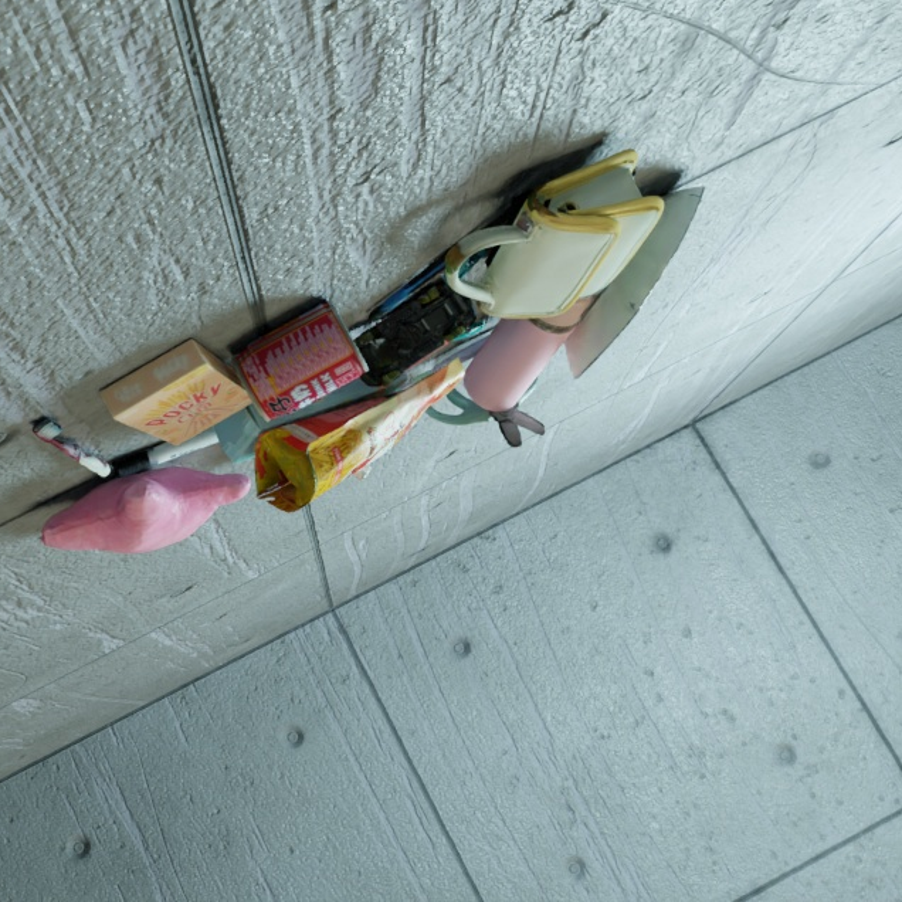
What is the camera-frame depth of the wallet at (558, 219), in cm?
112.0
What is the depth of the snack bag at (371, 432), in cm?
117.6
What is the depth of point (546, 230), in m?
1.025
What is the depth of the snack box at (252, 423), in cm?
119.4
